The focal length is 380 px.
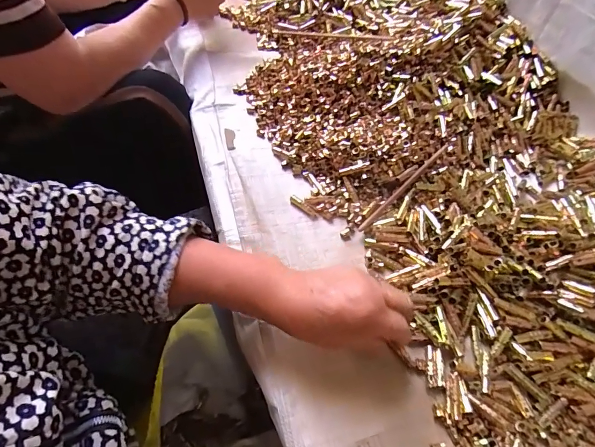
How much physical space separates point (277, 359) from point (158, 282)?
0.429ft

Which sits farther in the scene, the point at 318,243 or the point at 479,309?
the point at 318,243

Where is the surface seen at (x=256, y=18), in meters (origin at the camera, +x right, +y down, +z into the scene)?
(-0.085, -0.428, 0.792)

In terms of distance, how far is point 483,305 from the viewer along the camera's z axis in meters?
0.40

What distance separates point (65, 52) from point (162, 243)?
328mm

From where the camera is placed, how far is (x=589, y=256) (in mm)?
403

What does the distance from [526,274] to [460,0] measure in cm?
59.5

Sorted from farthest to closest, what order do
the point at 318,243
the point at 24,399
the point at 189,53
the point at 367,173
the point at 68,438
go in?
the point at 189,53 → the point at 367,173 → the point at 318,243 → the point at 68,438 → the point at 24,399

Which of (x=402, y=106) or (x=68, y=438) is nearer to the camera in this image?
(x=68, y=438)

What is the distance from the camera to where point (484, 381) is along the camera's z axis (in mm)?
351

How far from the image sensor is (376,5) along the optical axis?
0.81m

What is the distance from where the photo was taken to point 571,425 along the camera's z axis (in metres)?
0.34

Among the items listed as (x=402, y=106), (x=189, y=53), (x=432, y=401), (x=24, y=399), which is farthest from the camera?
(x=189, y=53)

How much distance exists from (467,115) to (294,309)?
0.46 m

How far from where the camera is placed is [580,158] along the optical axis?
57.9cm

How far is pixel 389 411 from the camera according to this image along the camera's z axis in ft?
1.10

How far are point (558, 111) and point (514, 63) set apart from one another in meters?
0.11

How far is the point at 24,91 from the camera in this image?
0.49 meters

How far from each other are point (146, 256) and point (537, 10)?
72.4cm

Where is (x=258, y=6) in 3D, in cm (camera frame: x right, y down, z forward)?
(-8.6, -47.8, 83.4)

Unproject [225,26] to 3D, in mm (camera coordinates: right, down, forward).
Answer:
(-148, -404, 778)

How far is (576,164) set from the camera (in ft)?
1.88

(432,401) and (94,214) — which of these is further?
(432,401)
